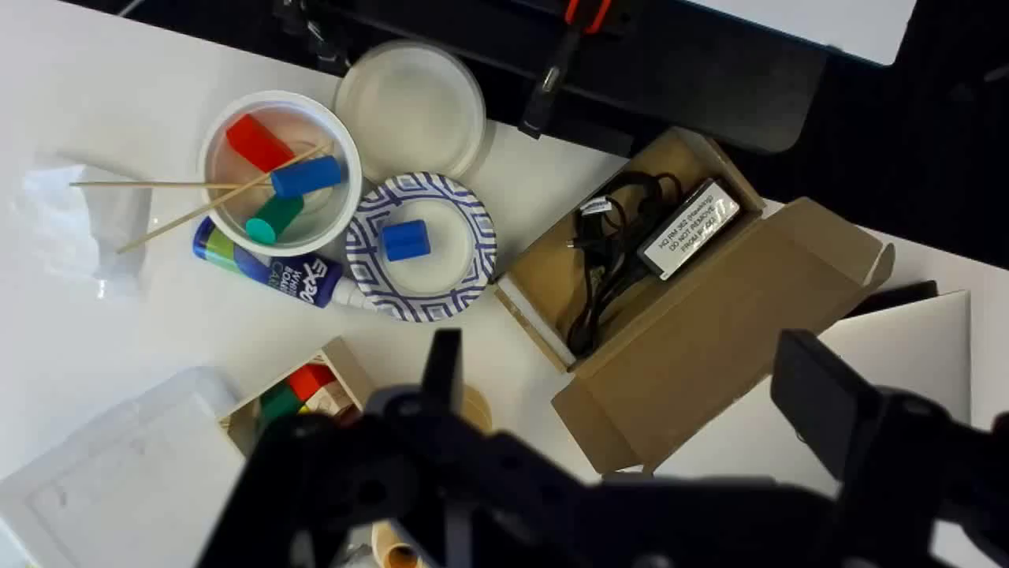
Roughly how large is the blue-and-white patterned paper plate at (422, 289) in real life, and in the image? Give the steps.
Real size ≈ 15.2 cm
Edge pixels: (377, 188), (467, 306)
Size in pixels = √((467 − 377)² + (306 − 188)²) = 148 px
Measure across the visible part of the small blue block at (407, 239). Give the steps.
Real size ≈ 4.5 cm
Edge pixels: (383, 245), (426, 236)
Size in pixels = √((426 − 383)² + (245 − 236)²) = 44 px
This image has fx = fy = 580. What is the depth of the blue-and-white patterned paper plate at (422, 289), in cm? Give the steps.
Depth = focal length × real size ÷ size in pixels = 580 × 15.2 ÷ 148 = 59.6 cm
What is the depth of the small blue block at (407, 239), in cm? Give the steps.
Depth = focal length × real size ÷ size in pixels = 580 × 4.5 ÷ 44 = 59.3 cm
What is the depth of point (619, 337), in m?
0.598
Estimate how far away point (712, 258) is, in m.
0.591
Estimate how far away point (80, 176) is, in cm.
59.7
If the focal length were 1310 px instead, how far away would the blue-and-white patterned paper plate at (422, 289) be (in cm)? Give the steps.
Depth = focal length × real size ÷ size in pixels = 1310 × 15.2 ÷ 148 = 134.5 cm
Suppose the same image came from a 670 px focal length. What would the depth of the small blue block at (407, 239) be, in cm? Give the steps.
Depth = focal length × real size ÷ size in pixels = 670 × 4.5 ÷ 44 = 68.5 cm
